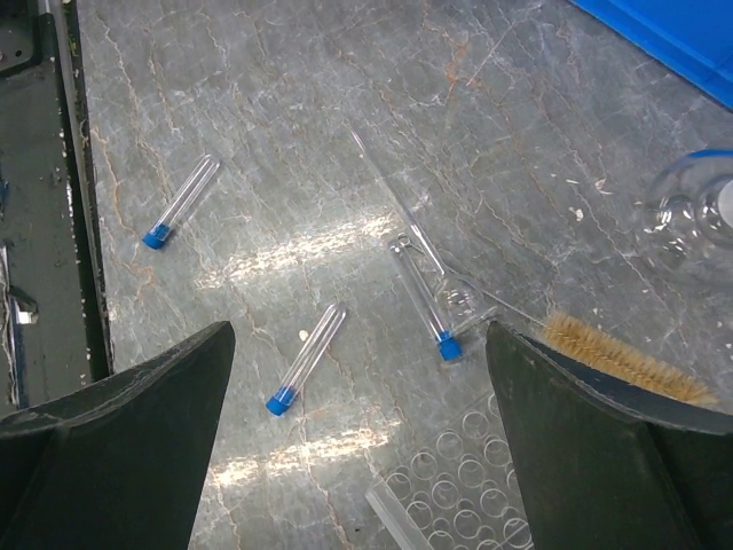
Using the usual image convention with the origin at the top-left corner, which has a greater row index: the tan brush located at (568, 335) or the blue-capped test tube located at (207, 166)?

the tan brush

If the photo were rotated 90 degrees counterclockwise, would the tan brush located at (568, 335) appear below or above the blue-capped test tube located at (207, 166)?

above

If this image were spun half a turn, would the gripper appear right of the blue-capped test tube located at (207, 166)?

no

